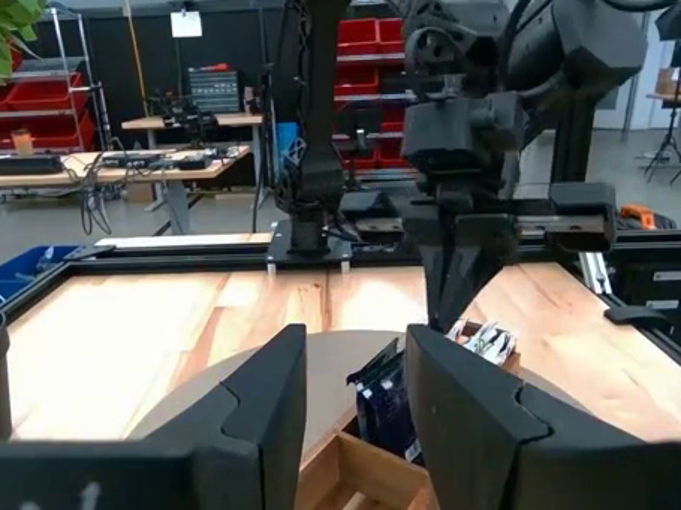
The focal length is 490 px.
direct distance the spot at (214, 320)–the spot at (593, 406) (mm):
395
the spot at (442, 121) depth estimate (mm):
299
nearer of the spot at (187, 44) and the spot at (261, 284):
spot at (261, 284)
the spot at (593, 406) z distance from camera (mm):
410
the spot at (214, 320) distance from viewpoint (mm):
567
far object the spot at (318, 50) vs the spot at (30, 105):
spot at (30, 105)
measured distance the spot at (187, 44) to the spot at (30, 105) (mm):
1444
